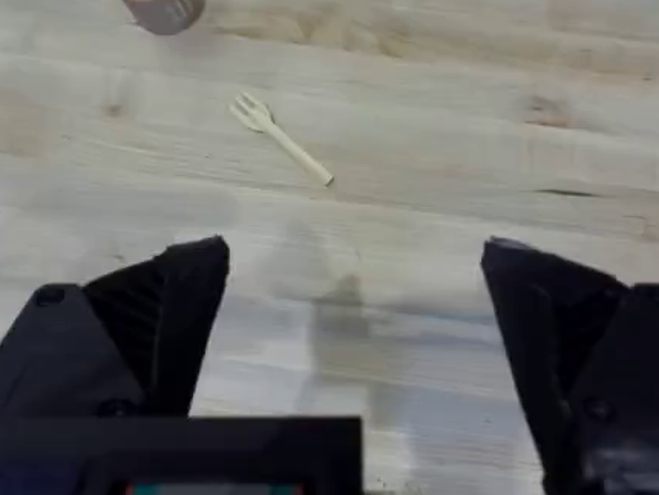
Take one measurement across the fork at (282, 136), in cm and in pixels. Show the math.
Physical size ≈ 11.1 cm
Edges: (235, 99), (333, 175)
Size in the image = sqrt((333 - 235)^2 + (175 - 99)^2) = 124 px
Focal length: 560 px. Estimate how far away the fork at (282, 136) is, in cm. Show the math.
Distance from the camera = focal length * physical size / size in the image = 560 * 11.1 / 124 = 50.1 cm
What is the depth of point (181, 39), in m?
0.509
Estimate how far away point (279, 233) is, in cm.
48.2
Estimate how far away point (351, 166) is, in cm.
49.2
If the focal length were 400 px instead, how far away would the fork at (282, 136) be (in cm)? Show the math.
Distance from the camera = focal length * physical size / size in the image = 400 * 11.1 / 124 = 35.8 cm
